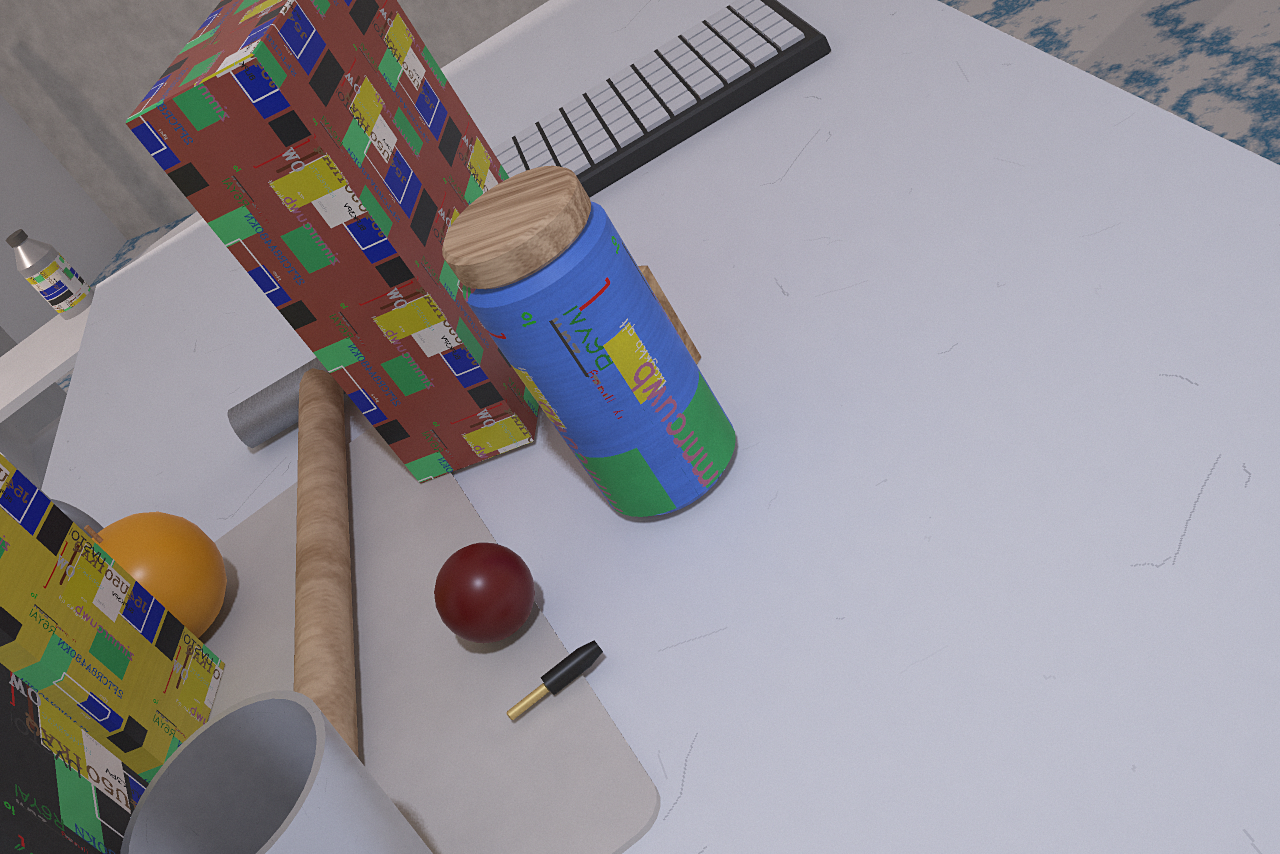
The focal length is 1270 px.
[request] Find the distance between the ball at [484, 592] and the camera.
[reply] 49 cm.
[request] From the camera, how far is point [866, 110]?
[reply] 70 cm.
[request] What depth would a depth sensor at the camera report for the jar at [590, 341]?
[reply] 47 cm.
